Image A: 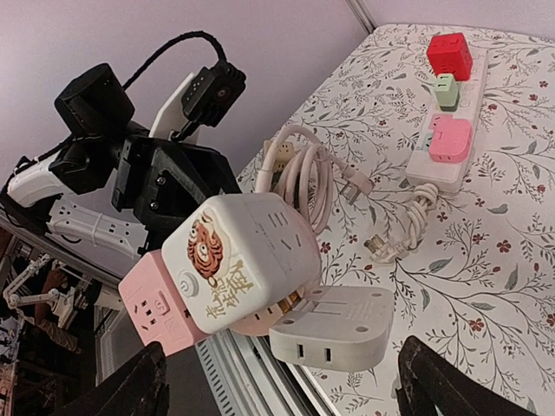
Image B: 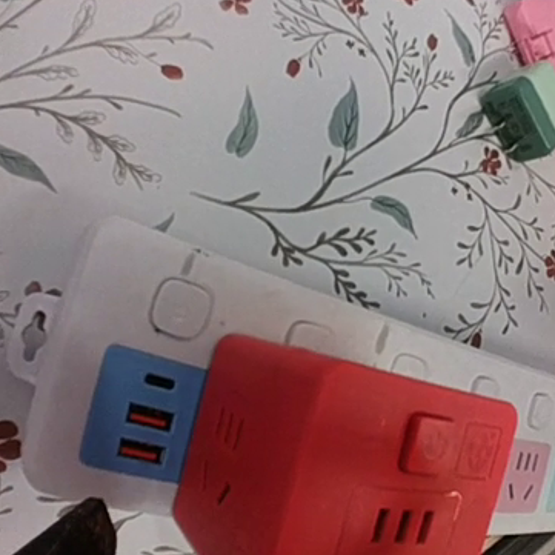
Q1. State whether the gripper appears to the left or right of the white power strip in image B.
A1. Right.

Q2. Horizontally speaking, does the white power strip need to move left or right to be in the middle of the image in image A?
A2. Left.

